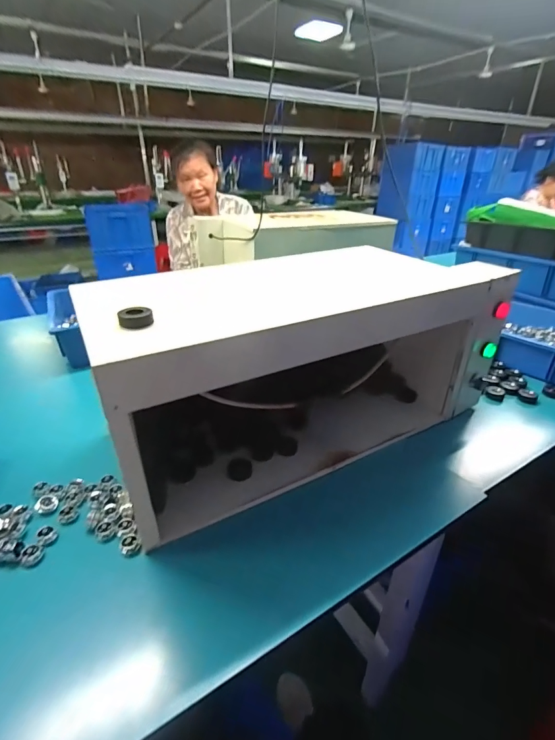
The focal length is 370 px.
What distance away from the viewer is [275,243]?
1.147 m

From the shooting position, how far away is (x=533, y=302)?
1185 millimetres

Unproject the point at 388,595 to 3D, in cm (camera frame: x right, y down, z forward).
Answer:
(22.2, 45.1, 74.5)

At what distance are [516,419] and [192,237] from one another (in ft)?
3.697

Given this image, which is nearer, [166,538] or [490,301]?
[166,538]

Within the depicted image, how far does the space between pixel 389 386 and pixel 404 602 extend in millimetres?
421

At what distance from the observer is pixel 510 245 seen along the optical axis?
1.250 meters

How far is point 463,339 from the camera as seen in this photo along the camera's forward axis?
0.660 meters

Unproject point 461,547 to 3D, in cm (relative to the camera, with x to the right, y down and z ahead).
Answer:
(33.3, 32.1, 67.5)

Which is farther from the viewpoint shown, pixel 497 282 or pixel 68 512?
pixel 497 282

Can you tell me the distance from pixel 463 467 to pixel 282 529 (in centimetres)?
48.0

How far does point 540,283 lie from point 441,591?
3.246 ft

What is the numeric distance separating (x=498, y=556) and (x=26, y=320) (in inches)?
58.09

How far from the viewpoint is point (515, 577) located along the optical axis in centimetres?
61.8

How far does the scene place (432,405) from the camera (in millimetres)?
752

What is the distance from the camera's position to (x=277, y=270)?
2.106ft

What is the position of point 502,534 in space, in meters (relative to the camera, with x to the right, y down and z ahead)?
(0.388, 0.284, 0.642)

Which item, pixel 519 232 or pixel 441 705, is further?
pixel 519 232

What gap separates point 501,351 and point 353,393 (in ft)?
1.439

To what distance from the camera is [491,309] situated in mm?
647

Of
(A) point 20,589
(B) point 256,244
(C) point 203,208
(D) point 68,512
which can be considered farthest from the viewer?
(C) point 203,208

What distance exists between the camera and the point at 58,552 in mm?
491

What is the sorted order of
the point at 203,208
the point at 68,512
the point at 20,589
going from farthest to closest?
1. the point at 203,208
2. the point at 68,512
3. the point at 20,589
